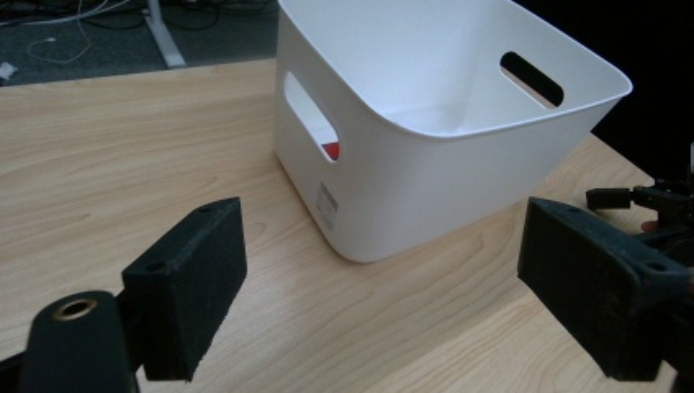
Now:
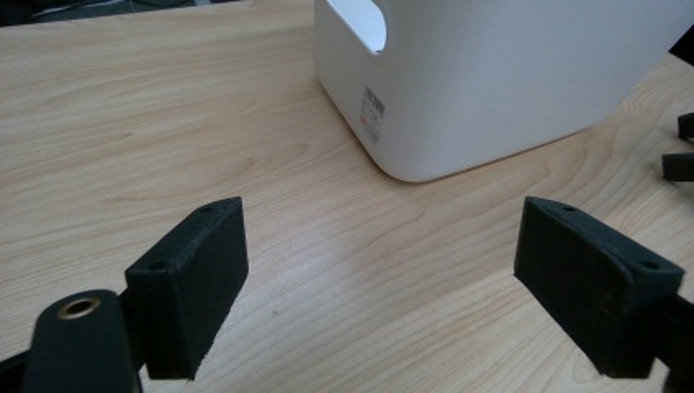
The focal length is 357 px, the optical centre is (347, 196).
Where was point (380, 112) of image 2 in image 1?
[334, 207]
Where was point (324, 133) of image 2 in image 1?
[283, 211]
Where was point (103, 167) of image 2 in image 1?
[59, 254]
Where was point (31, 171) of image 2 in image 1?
out of view
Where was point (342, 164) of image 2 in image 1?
[299, 243]
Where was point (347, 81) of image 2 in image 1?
[305, 170]
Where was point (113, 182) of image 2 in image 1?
[70, 270]
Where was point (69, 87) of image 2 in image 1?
[22, 162]
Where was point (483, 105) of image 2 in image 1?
[423, 207]
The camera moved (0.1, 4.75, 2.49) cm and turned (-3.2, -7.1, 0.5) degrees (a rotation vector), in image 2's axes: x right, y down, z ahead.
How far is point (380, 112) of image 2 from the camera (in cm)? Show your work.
Same point in image 1: (334, 207)
Lens distortion: small
Corrected for the turn = (334, 207) rotated by (3.2, 7.1, -0.5) degrees = (378, 187)
Shift in y = 187 − 112 = 75 px
Pixels from centre = 187 − 196 = -9 px
Depth = (focal length × move down − pixels from centre × move ahead) ÷ shift = (357 × 4.75 − (-9) × 2.49) ÷ 75 = (1695.75 − (-22.41)) ÷ 75 = 1718.16 ÷ 75 = 22.9 cm
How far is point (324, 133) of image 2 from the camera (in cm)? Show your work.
Same point in image 1: (283, 211)
Lens distortion: small
Corrected for the turn = (283, 211) rotated by (3.2, 7.1, -0.5) degrees = (328, 191)
Shift in y = 191 − 133 = 58 px
Pixels from centre = 191 − 196 = -5 px
Depth = (focal length × move down − pixels from centre × move ahead) ÷ shift = (357 × 4.75 − (-5) × 2.49) ÷ 58 = (1695.75 − (-12.45)) ÷ 58 = 1708.2 ÷ 58 = 29.5 cm
